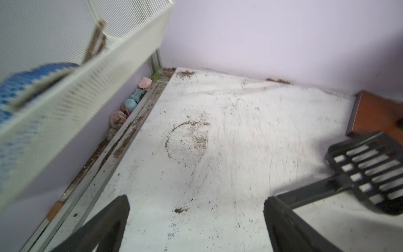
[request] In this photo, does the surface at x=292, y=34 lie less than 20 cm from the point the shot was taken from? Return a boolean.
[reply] false
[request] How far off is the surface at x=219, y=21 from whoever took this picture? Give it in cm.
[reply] Close to 34.2 cm.
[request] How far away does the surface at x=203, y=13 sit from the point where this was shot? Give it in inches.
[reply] The depth is 13.4 in.
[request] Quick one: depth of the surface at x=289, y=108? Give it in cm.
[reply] Somewhere near 32.9 cm.
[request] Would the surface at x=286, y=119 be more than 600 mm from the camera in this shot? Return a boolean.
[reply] false
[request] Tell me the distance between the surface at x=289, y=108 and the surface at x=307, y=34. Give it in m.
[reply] approx 0.152 m
